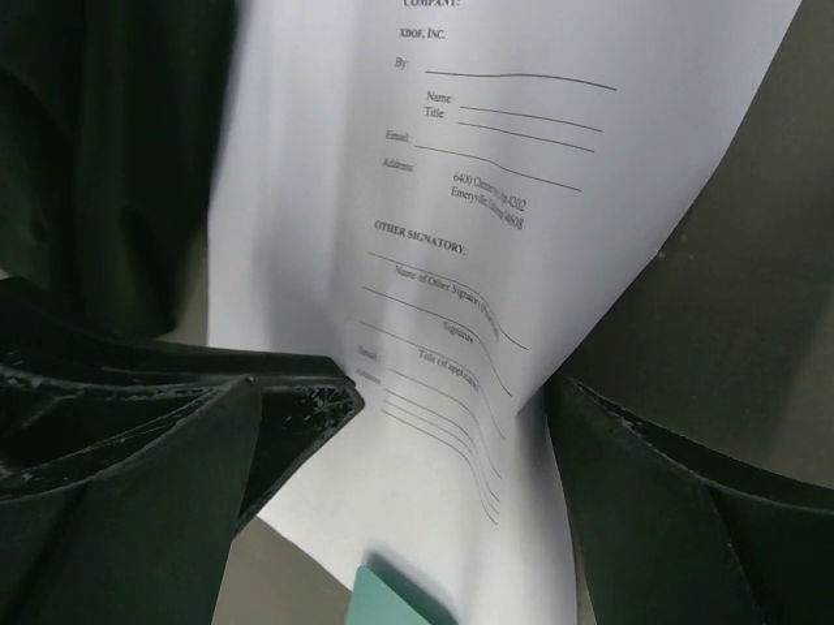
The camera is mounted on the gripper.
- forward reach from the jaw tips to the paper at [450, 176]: 53 millimeters
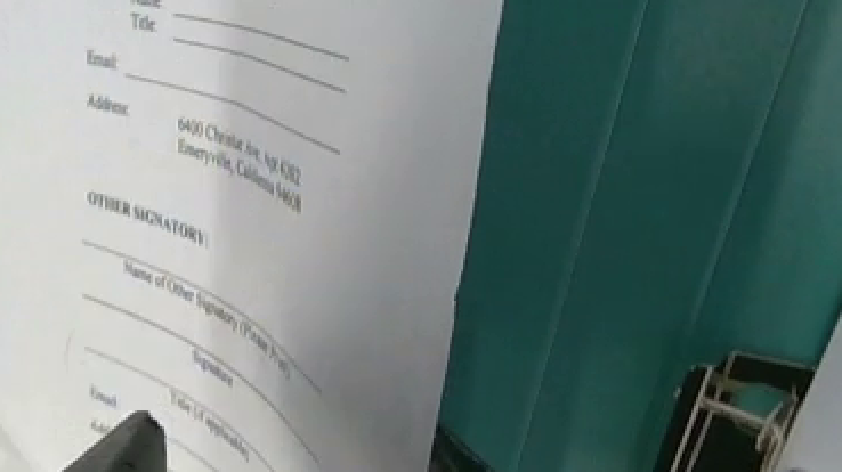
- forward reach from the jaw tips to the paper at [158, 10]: 79 millimeters
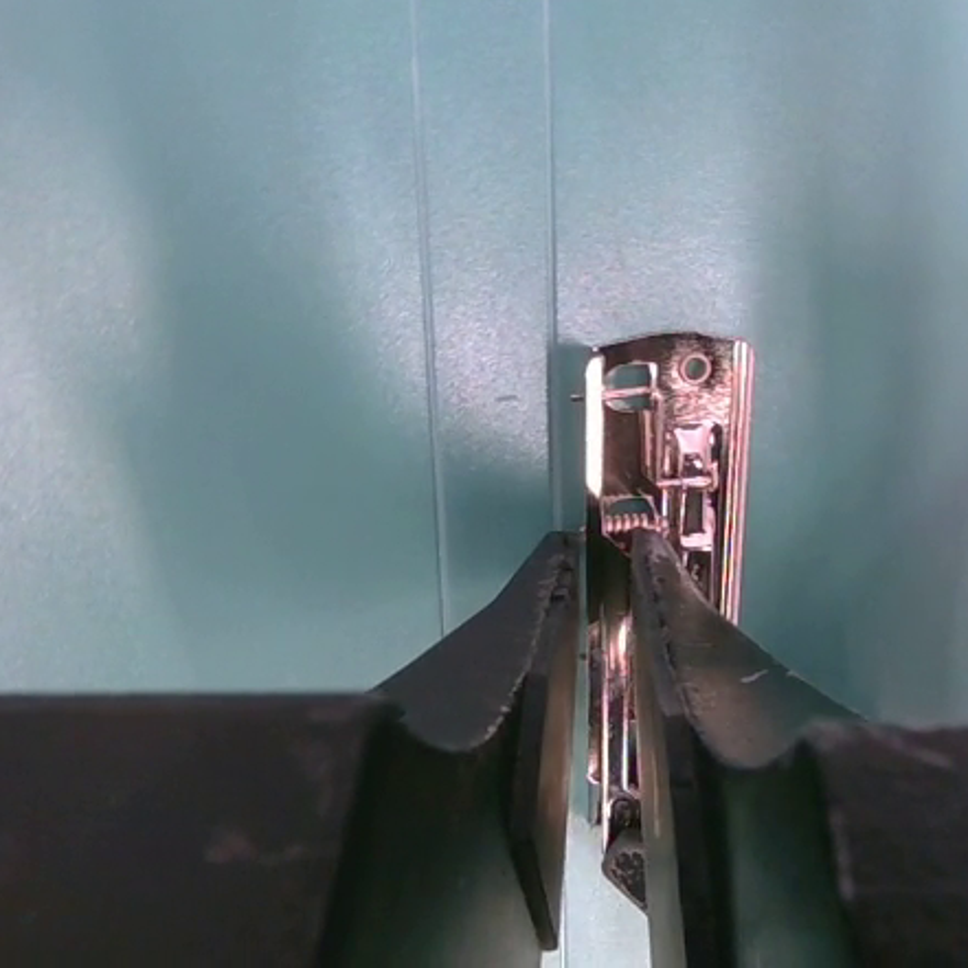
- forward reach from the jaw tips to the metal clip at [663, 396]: 14 millimeters
